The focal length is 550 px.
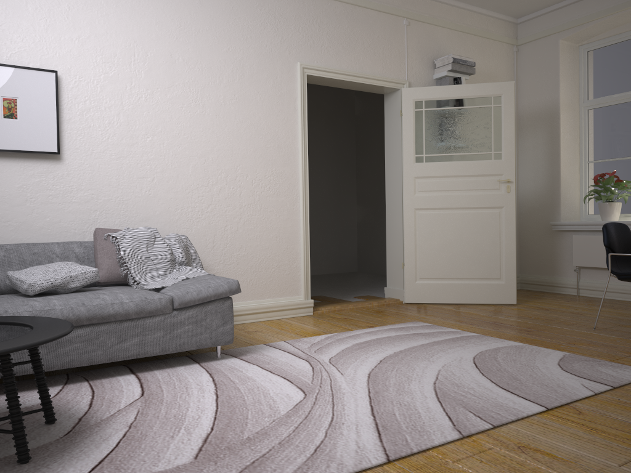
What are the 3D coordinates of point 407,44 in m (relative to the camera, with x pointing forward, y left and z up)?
(5.57, -0.72, 1.97)

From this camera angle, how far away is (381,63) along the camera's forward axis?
539 cm

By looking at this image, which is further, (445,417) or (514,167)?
(514,167)

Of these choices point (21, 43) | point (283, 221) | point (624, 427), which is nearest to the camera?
point (624, 427)

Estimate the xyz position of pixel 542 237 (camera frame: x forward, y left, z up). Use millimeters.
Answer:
(6307, -2371, -4)

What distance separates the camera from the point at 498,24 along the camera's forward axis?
20.7 ft

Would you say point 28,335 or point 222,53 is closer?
point 28,335

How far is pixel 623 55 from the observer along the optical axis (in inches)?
231

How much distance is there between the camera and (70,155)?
387cm

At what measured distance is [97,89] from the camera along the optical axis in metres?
3.96

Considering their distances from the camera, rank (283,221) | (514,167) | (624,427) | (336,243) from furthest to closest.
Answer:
1. (336,243)
2. (514,167)
3. (283,221)
4. (624,427)

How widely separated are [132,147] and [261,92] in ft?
3.96

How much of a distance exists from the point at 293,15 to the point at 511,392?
3713 millimetres

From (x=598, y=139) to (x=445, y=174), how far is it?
6.75 feet

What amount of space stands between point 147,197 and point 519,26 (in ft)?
15.8

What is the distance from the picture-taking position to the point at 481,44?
6.17 metres

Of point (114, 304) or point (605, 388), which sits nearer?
point (605, 388)

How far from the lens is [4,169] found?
12.0 ft

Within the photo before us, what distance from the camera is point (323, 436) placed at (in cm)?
211

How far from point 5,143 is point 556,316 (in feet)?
14.4

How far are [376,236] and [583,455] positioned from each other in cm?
704

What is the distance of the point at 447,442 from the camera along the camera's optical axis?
80.6 inches

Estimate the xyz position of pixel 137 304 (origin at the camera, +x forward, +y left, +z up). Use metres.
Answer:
(3.02, 1.10, -0.37)
